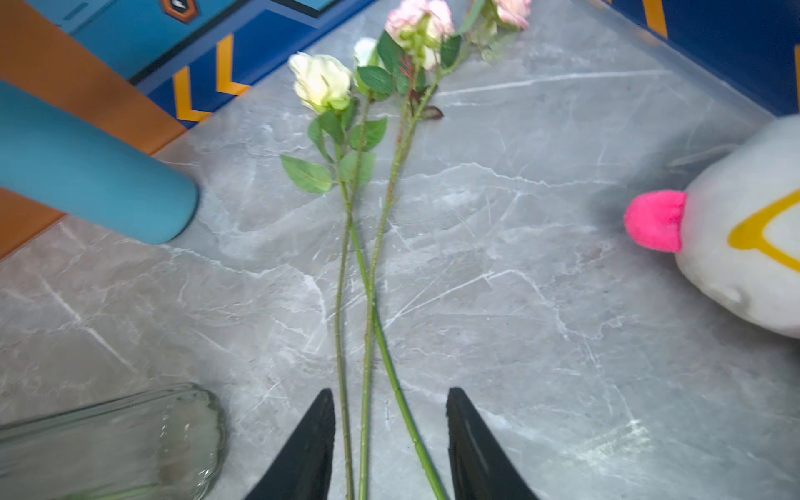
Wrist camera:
In the picture, if the plush toy slid a little to the left, would the sideways gap between the plush toy and the blue vase widen?
Answer: no
From the camera's view, which side of the blue vase should you push, left or right, to slide it toward the plush toy?
Answer: left
In a nearest-first ordering of the blue vase and the plush toy by distance from the camera, would placing the plush toy first be correct or wrong?
Answer: correct
